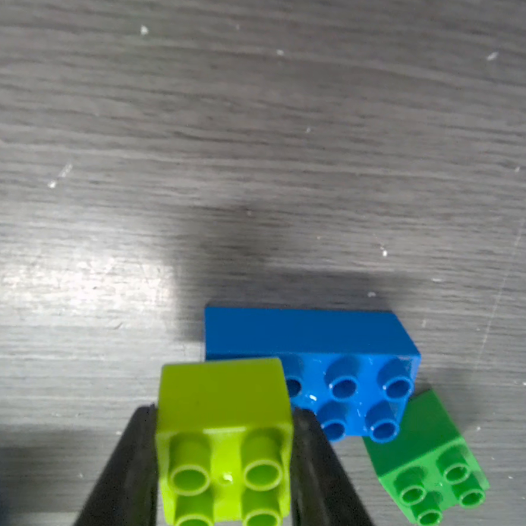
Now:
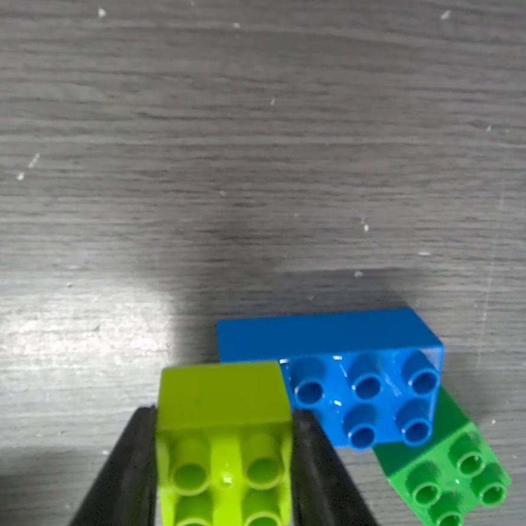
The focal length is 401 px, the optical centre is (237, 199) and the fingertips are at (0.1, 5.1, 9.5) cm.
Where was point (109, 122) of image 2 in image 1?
[143, 138]
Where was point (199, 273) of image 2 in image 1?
[220, 284]
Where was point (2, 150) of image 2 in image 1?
[35, 158]
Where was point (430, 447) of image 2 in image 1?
[419, 454]
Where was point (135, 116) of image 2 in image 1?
[170, 134]
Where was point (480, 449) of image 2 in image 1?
[466, 460]
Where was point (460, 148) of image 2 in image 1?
[487, 186]
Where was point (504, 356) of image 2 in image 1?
[497, 374]
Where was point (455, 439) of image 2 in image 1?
[444, 450]
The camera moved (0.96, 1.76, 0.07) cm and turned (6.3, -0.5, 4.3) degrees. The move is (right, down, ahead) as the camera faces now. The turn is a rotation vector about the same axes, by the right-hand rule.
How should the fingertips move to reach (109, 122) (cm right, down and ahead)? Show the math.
In image 1: (143, 138)
Lens distortion: small
Without the rotation = (143, 138) rotated by (-6.3, 0.5, -4.3) degrees = (145, 190)
Parallax in y = 190 − 122 = 68 px
Pixels from centre = 190 − 199 = -9 px
Depth = (focal length × move down − pixels from centre × move ahead) ÷ parallax = (401 × 1.76 − (-9) × 0.07) ÷ 68 = (705.76 − (-0.63)) ÷ 68 = 706.39 ÷ 68 = 10.4 cm
Right of the camera = (x − centre x) × depth ÷ focal length = (109 − 237) × 10.4 ÷ 401 = -3.3 cm
Down from the camera = (y − centre y) × depth ÷ focal length = (122 − 199) × 10.4 ÷ 401 = -2.0 cm
From the fingertips = (right, down, depth) − fingertips = (-3.3, -2.0, 10.4) − (0.1, 5.1, 9.5) = (-3.4, -7.1, 0.9) cm
Would closing now pinch that exact spot? no
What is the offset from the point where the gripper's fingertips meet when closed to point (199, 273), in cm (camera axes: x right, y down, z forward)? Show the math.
In image 1: (220, 284)
Lens distortion: small
Without the rotation = (220, 284) rotated by (-6.3, 0.5, -4.3) degrees = (231, 332)
Parallax in y = 332 − 273 = 59 px
Pixels from centre = 332 − 199 = 133 px
Depth = (focal length × move down − pixels from centre × move ahead) ÷ parallax = (401 × 1.76 − 133 × 0.07) ÷ 59 = (705.76 − 9.31) ÷ 59 = 696.45 ÷ 59 = 11.8 cm
Right of the camera ≈ -1.1 cm
Down from the camera ≈ 2.0 cm
From the fingertips = (right, down, depth) − fingertips = (-1.1, 2.0, 11.8) − (0.1, 5.1, 9.5) = (-1.2, -3.1, 2.3) cm
Would closing now pinch that exact spot? no
